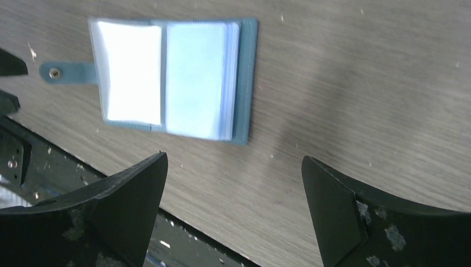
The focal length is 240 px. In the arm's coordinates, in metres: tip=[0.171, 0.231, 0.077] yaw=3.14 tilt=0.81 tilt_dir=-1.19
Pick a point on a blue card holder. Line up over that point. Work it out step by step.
Blue card holder: at (59, 72)
Spot straight below the gripper: (261, 143)
Offset right in the picture: about -0.183 m
Offset up in the picture: about 0.062 m
Picture right, in the arm's axes = (cos(yaw), sin(yaw)) = (cos(3.14), sin(3.14)) = (-1.000, 0.002)
Picture up, in the arm's axes = (-sin(yaw), cos(yaw)) = (-0.002, -1.000)
Move = offset right * picture right + offset up * picture up = -0.183 * (-1.000, 0.002) + 0.062 * (-0.002, -1.000) = (0.183, -0.062) m
New position = tip + move = (0.171, 0.231) + (0.183, -0.062) = (0.354, 0.169) m
Distance to move = sqrt(0.183^2 + (-0.062)^2) = 0.193 m
Already lined up (within 0.02 m)? 0.193 >= 0.02, so no
